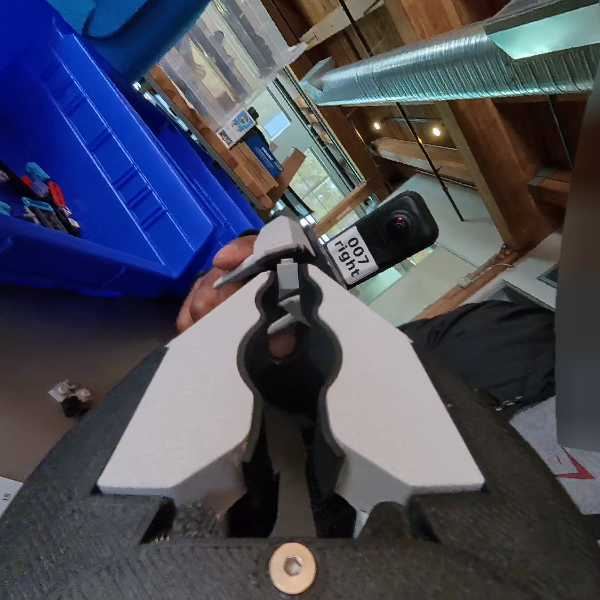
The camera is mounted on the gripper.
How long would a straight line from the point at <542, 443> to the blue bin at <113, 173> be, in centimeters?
I'd say 44.8 centimeters.
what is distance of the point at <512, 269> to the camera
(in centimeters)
It's roughly 466.3 centimeters from the lens.
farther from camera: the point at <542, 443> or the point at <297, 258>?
The point at <542, 443> is further away.
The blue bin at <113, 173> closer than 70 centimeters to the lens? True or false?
true
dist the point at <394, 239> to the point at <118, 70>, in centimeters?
roughly 42.1 centimeters
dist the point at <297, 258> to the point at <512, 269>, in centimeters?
About 516.6 centimeters, straight-line.
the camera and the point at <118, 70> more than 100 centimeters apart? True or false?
false
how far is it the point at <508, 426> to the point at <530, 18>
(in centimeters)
Just about 242.4 centimeters.
